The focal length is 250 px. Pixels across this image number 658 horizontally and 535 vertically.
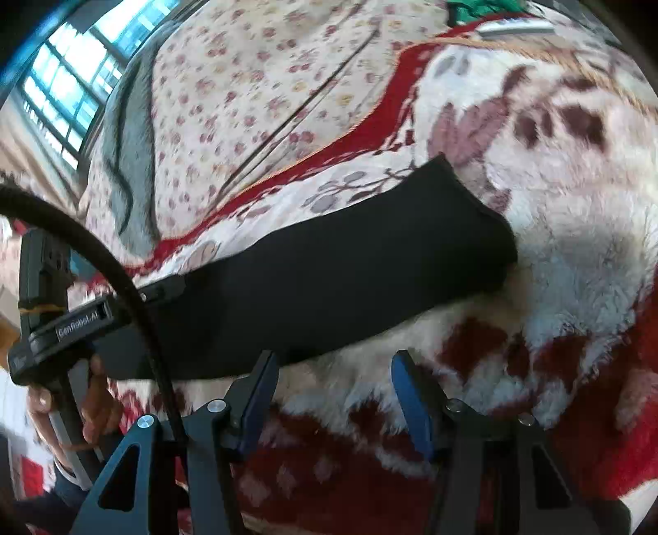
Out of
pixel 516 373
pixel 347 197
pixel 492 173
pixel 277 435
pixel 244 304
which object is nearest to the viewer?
pixel 516 373

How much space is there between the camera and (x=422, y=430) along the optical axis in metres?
0.071

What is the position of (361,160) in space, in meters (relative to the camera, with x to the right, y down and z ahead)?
(0.039, -0.171, 0.296)

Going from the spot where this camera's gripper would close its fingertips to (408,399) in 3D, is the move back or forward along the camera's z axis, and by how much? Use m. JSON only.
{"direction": "back", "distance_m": 0.041}

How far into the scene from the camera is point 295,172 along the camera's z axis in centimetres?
39.3

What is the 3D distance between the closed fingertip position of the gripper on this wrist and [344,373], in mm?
12

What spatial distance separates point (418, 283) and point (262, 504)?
15.9 cm

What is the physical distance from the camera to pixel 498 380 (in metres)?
0.086

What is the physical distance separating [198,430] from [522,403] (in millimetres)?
119

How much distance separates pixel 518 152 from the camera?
0.271ft

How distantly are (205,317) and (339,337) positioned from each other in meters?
0.119

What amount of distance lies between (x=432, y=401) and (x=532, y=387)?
0.045 metres

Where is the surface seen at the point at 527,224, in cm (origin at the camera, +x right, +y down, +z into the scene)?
(8.4, -2.9, 8.2)

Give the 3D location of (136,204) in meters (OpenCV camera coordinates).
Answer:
(-0.578, -0.260, 0.554)

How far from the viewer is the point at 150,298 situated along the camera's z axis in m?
0.155

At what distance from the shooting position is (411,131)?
0.248 metres

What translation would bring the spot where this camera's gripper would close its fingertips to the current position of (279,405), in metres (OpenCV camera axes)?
(-0.033, 0.034, 0.015)

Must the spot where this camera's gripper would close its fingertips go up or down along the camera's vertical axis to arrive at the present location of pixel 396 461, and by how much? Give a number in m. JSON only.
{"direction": "down", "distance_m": 0.041}

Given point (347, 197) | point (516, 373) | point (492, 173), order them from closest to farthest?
point (516, 373) < point (492, 173) < point (347, 197)

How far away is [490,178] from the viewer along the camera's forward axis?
0.351 feet

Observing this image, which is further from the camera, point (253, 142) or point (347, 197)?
point (253, 142)

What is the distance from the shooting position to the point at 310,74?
33.8cm

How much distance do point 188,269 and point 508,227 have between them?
0.352 meters

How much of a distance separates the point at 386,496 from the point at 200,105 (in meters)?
0.704

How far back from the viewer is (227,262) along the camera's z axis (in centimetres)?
21.4

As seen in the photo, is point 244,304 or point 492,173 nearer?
point 492,173

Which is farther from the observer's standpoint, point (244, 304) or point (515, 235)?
point (244, 304)
